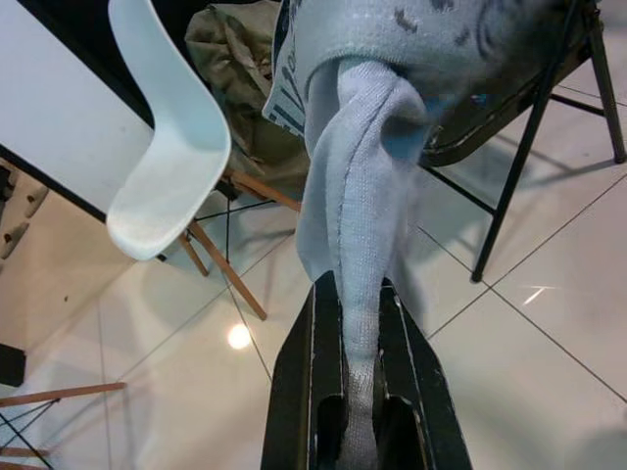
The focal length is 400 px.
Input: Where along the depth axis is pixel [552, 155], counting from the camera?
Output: About 98.9 cm.
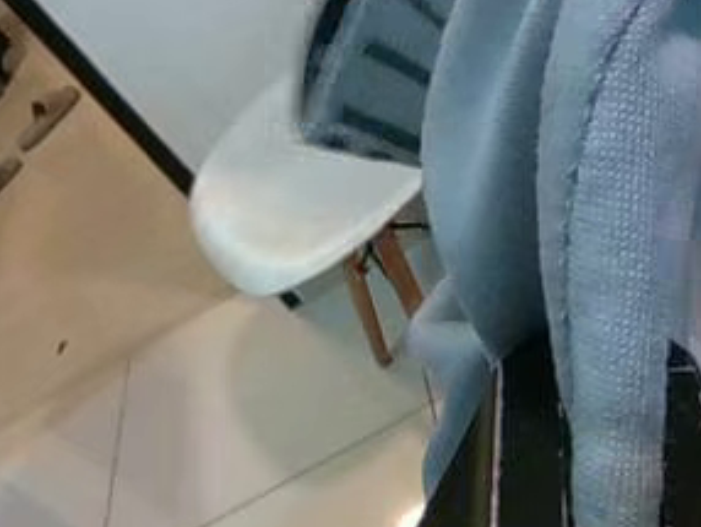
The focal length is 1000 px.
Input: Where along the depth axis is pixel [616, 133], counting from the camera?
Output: About 7.4 cm.
